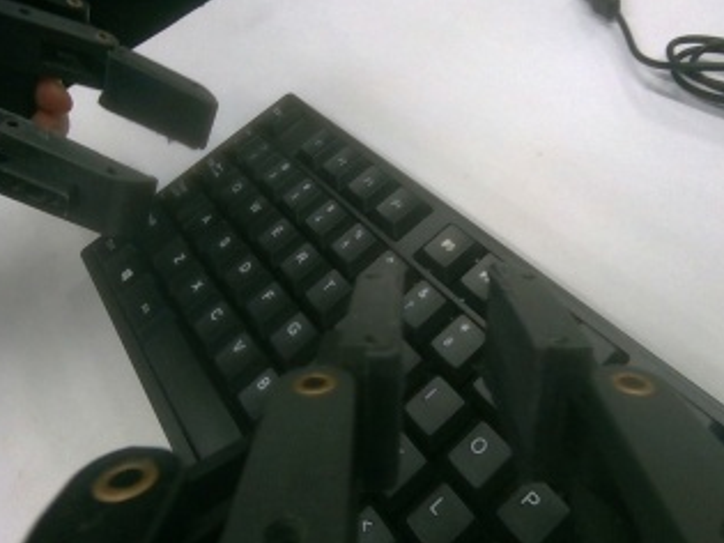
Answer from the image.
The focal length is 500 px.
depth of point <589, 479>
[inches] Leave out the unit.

2.7

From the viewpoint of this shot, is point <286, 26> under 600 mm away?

Yes

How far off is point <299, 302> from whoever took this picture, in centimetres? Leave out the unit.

18.5

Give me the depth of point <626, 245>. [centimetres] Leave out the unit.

17.6

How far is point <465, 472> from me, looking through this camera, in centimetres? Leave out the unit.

13.1

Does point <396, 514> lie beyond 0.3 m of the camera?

No

